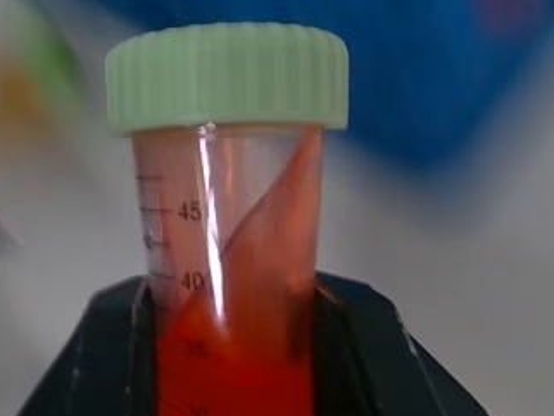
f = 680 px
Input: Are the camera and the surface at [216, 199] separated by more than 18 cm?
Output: No
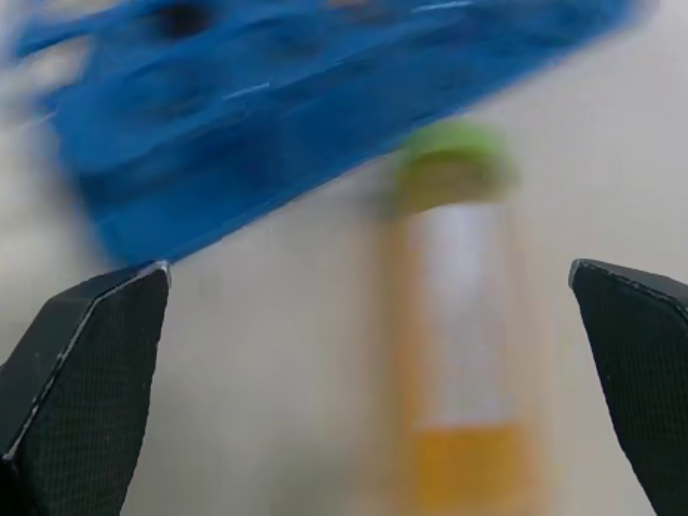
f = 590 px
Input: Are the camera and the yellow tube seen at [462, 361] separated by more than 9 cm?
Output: Yes
